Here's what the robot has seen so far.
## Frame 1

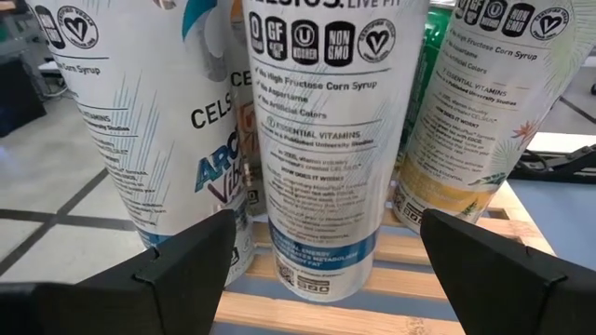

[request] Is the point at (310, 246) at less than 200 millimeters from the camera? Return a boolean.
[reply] true
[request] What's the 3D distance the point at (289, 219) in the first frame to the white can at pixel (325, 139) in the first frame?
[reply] roughly 42 millimeters
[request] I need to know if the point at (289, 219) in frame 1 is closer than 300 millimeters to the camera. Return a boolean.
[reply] true
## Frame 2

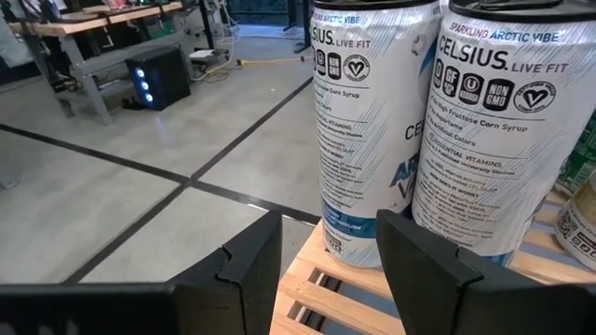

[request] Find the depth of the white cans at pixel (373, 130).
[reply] 138 millimeters or so.
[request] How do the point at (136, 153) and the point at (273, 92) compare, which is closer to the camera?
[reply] That's the point at (136, 153).
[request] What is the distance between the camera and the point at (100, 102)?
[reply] Estimated at 2571 millimeters.
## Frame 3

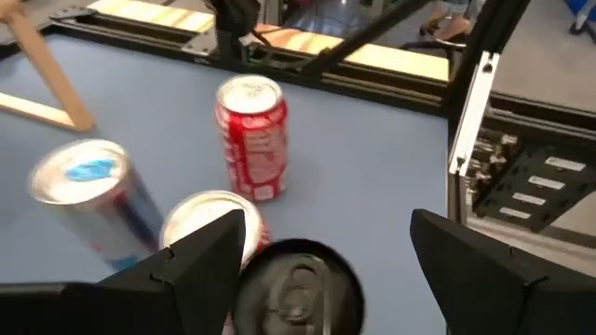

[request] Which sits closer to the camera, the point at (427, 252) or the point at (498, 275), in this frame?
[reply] The point at (498, 275) is in front.
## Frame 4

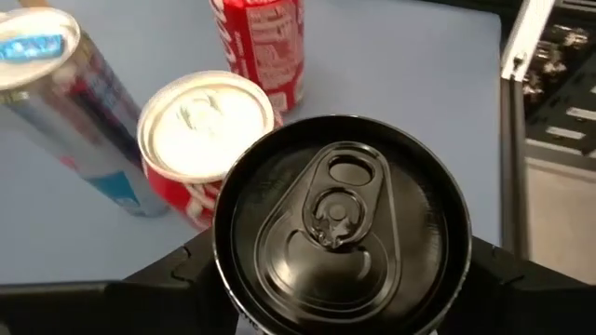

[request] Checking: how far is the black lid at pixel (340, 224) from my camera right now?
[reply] It's about 70 millimeters away.
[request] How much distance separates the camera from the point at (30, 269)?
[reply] 224 millimeters.
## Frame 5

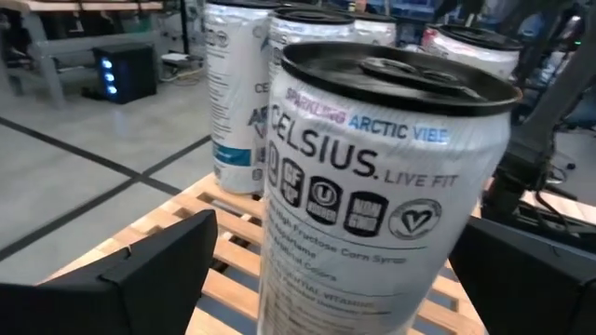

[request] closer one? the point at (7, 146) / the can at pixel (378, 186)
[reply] The can at pixel (378, 186), it seems.
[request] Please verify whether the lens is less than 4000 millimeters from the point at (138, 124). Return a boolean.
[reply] true
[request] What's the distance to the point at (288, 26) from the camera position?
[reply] About 176 millimeters from the camera.
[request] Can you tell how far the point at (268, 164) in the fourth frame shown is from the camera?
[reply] Approximately 81 millimeters.
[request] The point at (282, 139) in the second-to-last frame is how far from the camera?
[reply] Roughly 81 millimeters.
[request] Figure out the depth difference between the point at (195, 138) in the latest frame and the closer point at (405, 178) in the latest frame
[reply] The point at (195, 138) in the latest frame is 2262 millimeters farther back.
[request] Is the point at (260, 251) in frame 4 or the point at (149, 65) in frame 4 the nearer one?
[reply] The closer one is the point at (260, 251) in frame 4.
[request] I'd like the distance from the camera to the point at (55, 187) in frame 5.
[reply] It's roughly 1691 millimeters from the lens.
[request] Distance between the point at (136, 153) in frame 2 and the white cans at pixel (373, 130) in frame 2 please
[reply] They're about 2398 millimeters apart.
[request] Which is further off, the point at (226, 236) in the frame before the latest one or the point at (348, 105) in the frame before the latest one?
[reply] The point at (348, 105) in the frame before the latest one, it's more distant.
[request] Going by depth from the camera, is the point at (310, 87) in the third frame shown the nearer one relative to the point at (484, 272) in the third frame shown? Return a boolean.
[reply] false
